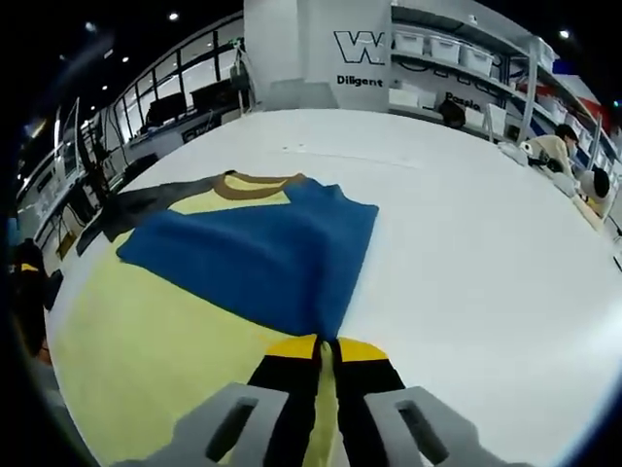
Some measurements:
The z-distance from the camera to the white bench at pixel 466,253 is 6.6 inches.
The estimated depth of point 451,160 from the camera is 13.9 inches.
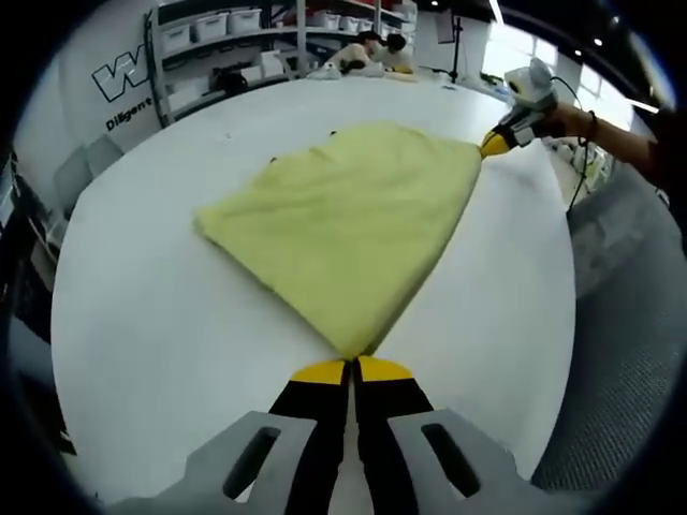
The z-distance from the camera to the white table at pixel 161,322 is 5.1 inches.
The estimated depth of point 318,140 from the camera is 12.4 inches.
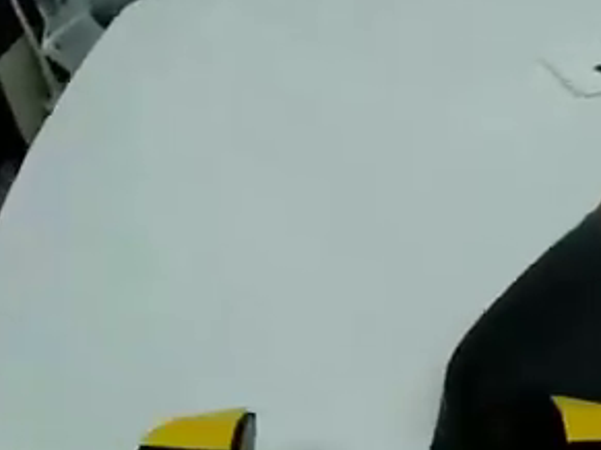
The z-distance from the camera to the round white tabletop at pixel 343,133 is 9.6 inches.
The estimated depth of point 296,9 from the camera is 15.7 inches.
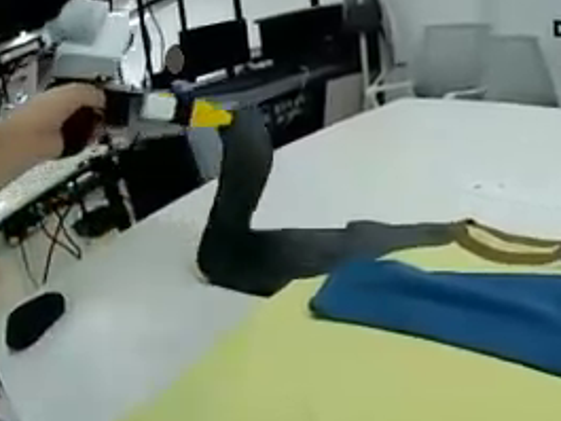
The z-distance from the camera to the collar at pixel 511,246 is 16.0 inches.
The estimated depth of the sleeve at pixel 236,210 from the camera is 18.6 inches.
